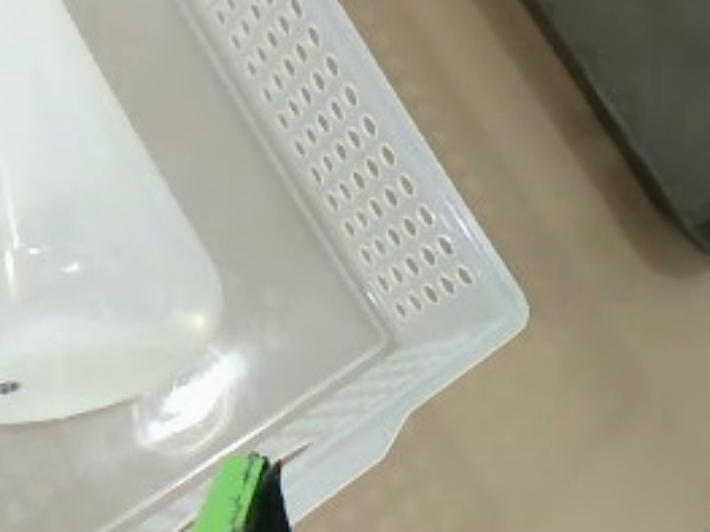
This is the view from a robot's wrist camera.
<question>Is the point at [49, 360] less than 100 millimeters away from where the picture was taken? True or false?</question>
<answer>False</answer>
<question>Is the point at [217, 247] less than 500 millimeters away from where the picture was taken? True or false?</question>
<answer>True</answer>
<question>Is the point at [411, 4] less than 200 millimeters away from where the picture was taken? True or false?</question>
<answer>False</answer>
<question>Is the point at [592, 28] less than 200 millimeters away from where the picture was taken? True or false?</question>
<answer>False</answer>
